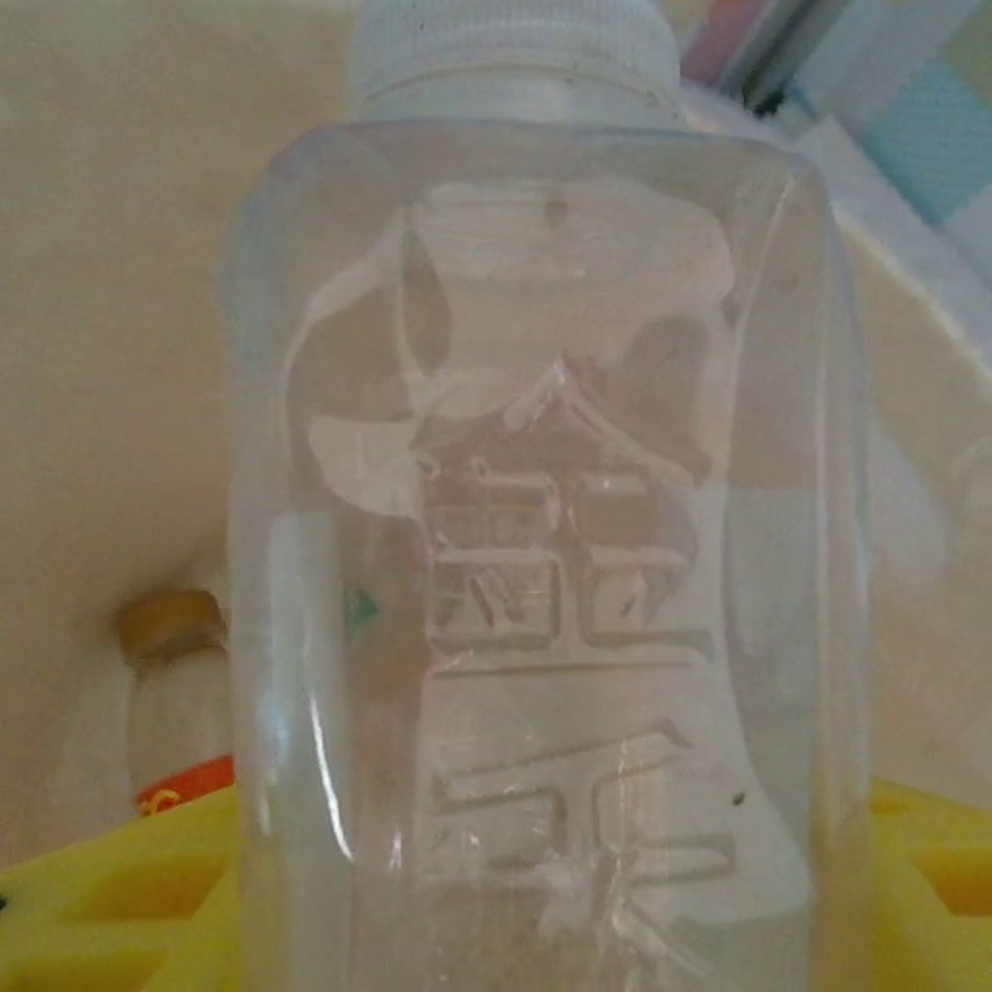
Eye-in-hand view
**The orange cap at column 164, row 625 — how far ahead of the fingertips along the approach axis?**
20.8 cm forward.

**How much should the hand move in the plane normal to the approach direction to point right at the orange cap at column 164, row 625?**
Shift 16.2 cm to the left and 12.0 cm down.

